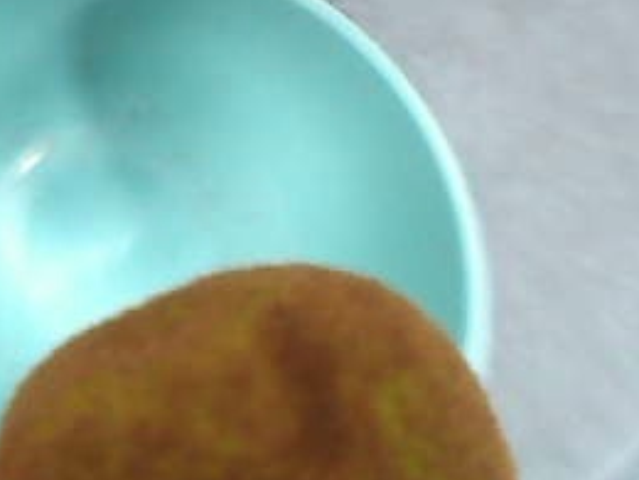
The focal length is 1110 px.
[request] I need the actual distance from the point at column 441, row 284 to the point at column 200, row 380, not the on-screen one. Report lengths in millimetres. No need to be exact.
[reply] Around 118 mm.
[request] is the point at column 77, row 439 behind the point at column 234, row 205 depth-wise
[reply] no
[request] Give me the depth of the point at column 200, row 380. Report lengths in millimetres. No need to be exact.
[reply] 94 mm or so.
[request] In this picture, how far from the camera is the point at column 441, row 284 in millimetres? No need to be exact.
[reply] Looks like 208 mm.
[request] What's the z-distance of the point at column 564, row 276 from the camera in millimetres? No need to be exact.
[reply] 245 mm or so.
[request] I'm checking: the point at column 215, row 439 further than 50 mm from the camera?
[reply] yes
[request] depth of the point at column 556, row 444
Report lengths in millimetres. No need to be exact.
[reply] Estimated at 251 mm.
